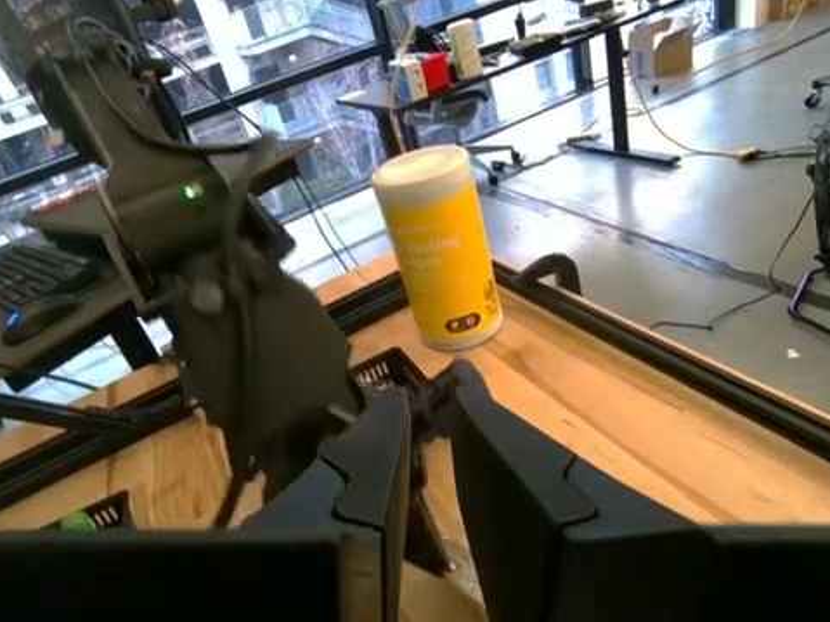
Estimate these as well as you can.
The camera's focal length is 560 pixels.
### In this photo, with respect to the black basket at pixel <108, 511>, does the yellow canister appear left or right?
Right.

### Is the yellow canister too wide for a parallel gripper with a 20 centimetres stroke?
No.

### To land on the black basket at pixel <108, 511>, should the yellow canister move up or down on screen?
Down.

